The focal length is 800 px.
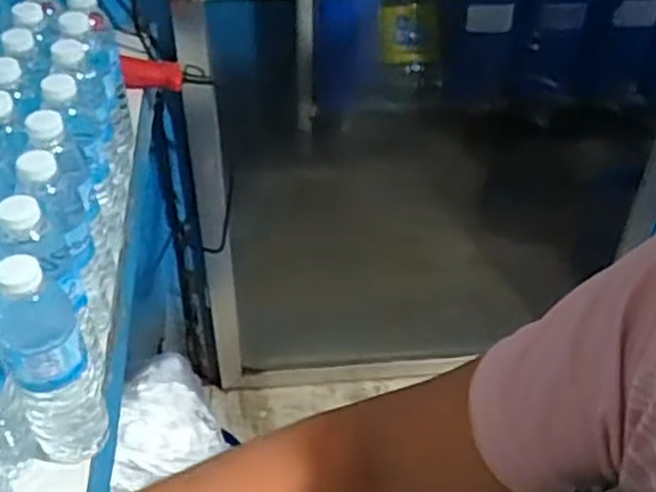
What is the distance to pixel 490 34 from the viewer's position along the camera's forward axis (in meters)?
2.415

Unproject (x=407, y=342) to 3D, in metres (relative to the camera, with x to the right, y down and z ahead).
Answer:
(0.207, 0.253, 2.100)

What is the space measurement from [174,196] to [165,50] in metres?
0.270

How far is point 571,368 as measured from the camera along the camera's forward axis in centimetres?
32.7

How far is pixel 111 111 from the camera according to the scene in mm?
908

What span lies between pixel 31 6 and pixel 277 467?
0.677m

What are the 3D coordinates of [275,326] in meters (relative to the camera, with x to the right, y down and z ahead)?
(-0.132, 0.200, 1.986)

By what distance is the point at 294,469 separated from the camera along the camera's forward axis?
40.3 centimetres

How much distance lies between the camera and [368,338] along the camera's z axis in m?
2.088

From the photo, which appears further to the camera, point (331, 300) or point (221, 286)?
point (331, 300)

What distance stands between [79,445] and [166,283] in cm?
95.3

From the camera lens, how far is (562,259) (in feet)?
7.220

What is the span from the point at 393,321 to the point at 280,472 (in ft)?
5.558

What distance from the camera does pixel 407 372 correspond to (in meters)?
1.876

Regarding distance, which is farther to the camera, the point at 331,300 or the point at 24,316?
the point at 331,300

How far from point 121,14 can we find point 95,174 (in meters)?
0.527

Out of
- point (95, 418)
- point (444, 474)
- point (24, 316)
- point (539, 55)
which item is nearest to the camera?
point (444, 474)

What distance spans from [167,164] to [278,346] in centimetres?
74.4

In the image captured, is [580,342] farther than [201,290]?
No

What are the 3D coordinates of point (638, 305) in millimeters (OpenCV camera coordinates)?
(116, 22, 301)

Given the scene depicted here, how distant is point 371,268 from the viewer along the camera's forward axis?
211.8cm

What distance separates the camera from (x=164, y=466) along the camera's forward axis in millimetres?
996

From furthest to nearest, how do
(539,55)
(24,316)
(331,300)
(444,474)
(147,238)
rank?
(539,55) → (331,300) → (147,238) → (24,316) → (444,474)
